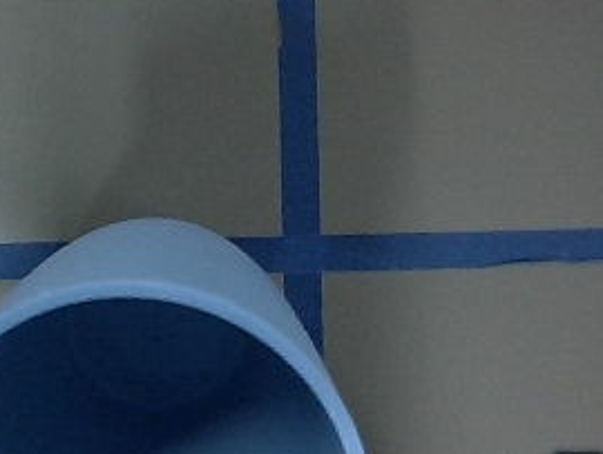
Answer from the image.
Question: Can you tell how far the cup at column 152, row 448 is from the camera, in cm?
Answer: 25.2 cm

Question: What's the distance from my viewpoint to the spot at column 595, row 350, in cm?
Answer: 27.6 cm

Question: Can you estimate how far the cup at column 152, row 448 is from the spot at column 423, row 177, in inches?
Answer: 3.7 in

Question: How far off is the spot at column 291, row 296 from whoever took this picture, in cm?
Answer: 26.7 cm

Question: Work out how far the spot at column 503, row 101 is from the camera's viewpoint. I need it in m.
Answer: 0.260 m

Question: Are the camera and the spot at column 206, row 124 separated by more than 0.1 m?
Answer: Yep

